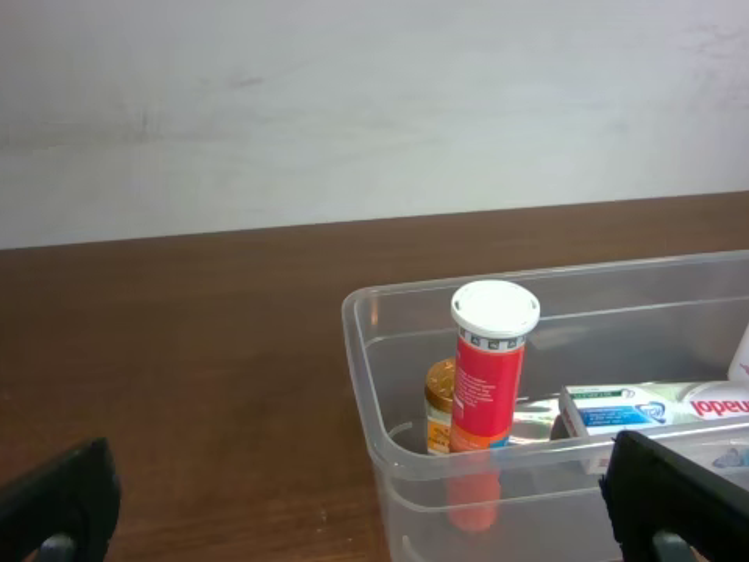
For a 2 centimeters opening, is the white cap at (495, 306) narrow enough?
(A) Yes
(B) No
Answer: B
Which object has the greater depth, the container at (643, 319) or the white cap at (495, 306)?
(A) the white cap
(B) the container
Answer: B
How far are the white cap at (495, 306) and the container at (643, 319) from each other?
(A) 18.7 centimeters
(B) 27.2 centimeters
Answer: A
